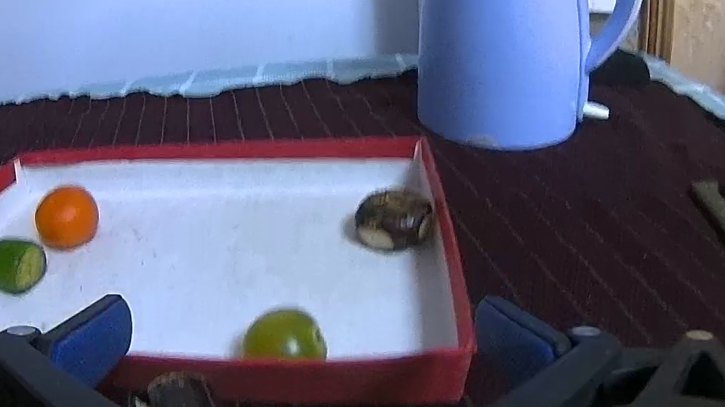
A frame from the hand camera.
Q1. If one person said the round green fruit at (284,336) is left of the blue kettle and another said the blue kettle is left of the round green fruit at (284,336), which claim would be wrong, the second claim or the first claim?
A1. the second claim

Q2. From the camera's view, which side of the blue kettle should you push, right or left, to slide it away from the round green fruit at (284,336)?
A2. left

